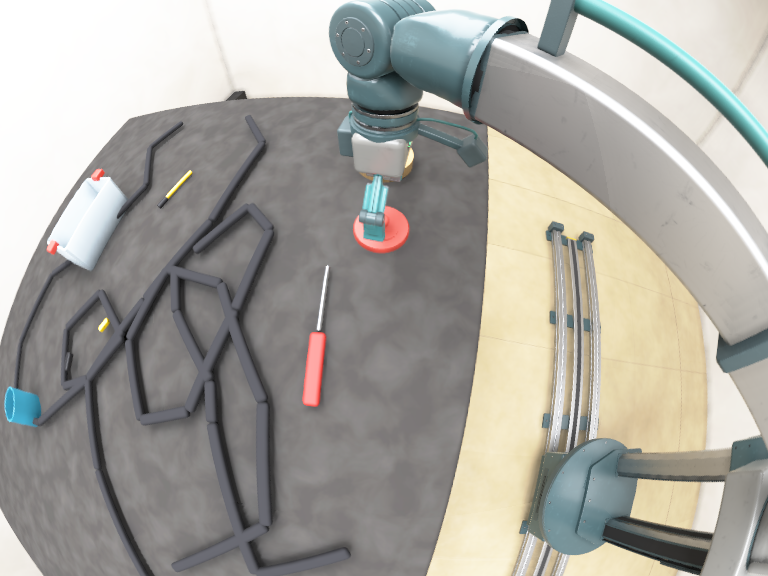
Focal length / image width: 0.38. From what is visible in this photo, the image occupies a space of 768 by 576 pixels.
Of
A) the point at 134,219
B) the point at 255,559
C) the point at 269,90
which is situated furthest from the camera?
the point at 269,90

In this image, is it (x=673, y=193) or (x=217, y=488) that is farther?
(x=217, y=488)

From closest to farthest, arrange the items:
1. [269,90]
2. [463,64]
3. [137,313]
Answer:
[463,64] → [137,313] → [269,90]

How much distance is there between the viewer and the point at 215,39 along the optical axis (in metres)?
1.371

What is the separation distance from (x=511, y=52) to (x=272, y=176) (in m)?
0.462

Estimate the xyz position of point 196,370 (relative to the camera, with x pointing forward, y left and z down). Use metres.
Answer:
(0.334, 0.255, 0.112)

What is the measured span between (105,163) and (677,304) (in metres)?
2.779

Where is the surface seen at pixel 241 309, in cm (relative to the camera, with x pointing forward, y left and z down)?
(36.0, 18.9, 2.9)

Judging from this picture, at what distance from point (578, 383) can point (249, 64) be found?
2.838m

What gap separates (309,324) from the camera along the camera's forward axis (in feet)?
1.199

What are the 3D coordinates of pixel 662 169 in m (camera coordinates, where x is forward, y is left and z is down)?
(0.090, -0.137, -0.058)

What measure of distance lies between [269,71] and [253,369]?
7.531ft

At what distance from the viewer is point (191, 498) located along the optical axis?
0.258m

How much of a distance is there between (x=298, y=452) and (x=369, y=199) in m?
0.299

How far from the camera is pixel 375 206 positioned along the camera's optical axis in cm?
30.3

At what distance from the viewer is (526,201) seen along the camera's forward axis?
1.426 metres

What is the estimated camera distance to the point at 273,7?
46.70 inches

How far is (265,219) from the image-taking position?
0.412 m

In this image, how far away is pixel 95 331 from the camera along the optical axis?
1.138 ft

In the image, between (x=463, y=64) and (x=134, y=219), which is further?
(x=134, y=219)

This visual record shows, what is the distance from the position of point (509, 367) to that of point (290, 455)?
0.983 m

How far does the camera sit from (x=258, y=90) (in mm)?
1840

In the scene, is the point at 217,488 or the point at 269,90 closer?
the point at 217,488
